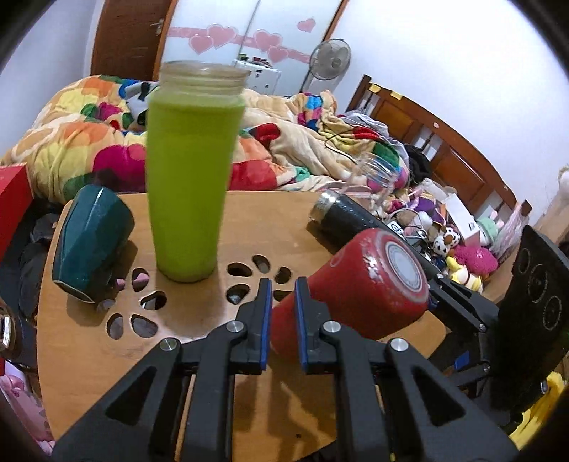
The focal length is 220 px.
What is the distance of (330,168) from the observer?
2.299 feet

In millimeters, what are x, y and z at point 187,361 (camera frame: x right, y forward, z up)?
(-37, 65, -49)

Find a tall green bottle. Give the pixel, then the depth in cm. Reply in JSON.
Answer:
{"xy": [192, 171], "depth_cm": 11.7}

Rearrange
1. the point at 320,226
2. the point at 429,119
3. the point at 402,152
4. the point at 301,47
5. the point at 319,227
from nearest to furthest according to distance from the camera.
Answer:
the point at 320,226
the point at 319,227
the point at 402,152
the point at 429,119
the point at 301,47

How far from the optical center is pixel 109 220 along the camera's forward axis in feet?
0.46

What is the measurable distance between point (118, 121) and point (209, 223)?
0.72m

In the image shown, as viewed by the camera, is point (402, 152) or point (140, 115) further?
point (402, 152)

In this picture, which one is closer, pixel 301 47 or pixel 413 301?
pixel 413 301

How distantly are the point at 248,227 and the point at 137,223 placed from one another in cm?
14.2

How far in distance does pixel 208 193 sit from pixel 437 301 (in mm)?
188

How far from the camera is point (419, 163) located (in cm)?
95.4

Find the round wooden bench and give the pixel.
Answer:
(89, 341)

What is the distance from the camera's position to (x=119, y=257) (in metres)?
0.18

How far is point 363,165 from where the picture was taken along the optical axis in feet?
0.97

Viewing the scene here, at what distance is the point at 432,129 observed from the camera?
1014mm

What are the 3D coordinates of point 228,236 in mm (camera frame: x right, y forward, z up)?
(-67, 256, -8)

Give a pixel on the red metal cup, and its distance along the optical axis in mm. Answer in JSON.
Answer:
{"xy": [359, 288], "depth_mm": 94}

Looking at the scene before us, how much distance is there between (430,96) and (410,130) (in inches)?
11.44

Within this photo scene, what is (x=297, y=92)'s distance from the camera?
1999mm

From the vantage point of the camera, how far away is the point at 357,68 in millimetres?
1431
